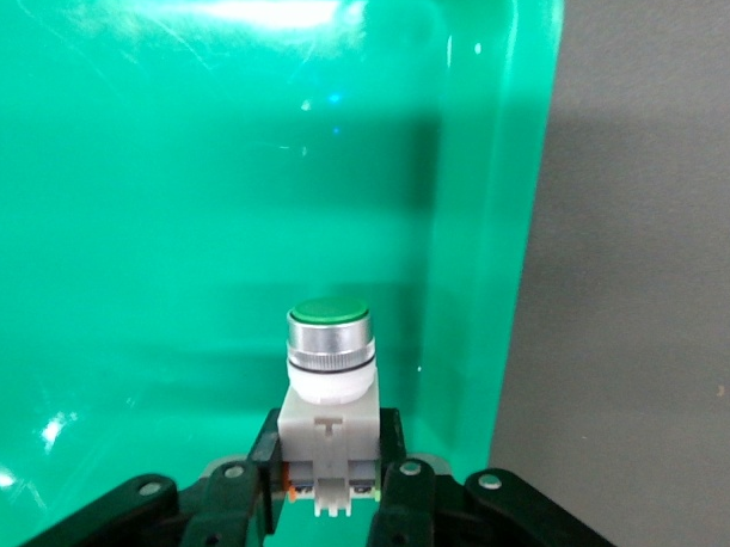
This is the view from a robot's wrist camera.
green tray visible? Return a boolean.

true

